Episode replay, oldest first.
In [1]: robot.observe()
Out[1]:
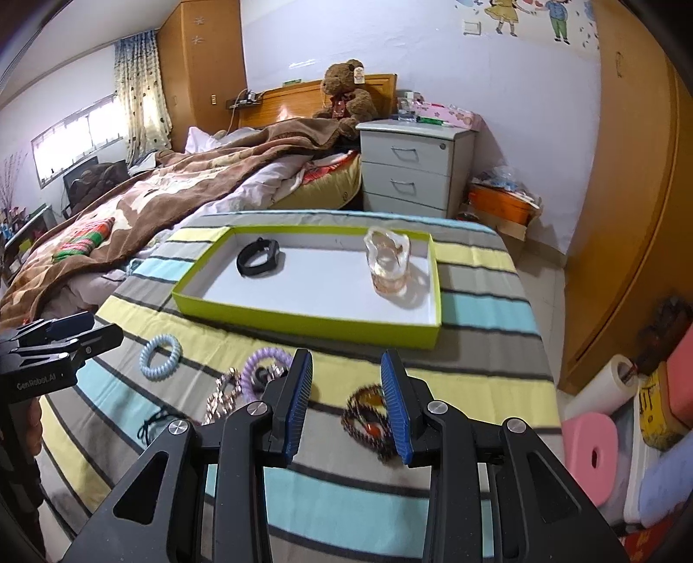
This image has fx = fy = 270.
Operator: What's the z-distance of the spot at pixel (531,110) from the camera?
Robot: The depth is 78.9 cm.
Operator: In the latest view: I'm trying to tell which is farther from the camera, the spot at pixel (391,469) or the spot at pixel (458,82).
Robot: The spot at pixel (458,82) is further away.
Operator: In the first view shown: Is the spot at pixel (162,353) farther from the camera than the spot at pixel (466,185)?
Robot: No.
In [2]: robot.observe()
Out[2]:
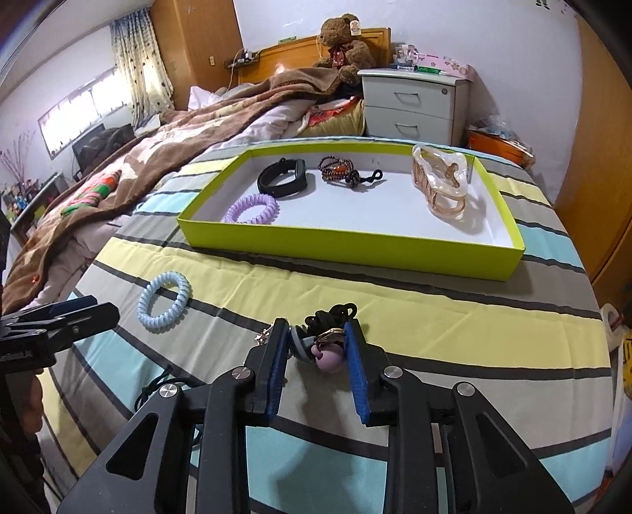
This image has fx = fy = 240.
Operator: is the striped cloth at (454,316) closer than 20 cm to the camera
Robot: Yes.
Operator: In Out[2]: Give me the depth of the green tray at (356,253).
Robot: About 15.9 cm.
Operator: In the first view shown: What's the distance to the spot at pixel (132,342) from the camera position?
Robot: Somewhere near 23.8 cm.
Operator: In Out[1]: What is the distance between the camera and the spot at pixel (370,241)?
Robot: It's about 28.8 cm away.
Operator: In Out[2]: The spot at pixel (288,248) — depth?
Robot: That's 17.3 cm.
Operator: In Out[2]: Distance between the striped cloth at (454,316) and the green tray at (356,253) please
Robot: I'd say 7.7 cm.
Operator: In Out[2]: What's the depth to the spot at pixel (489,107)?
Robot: 77.2 cm.
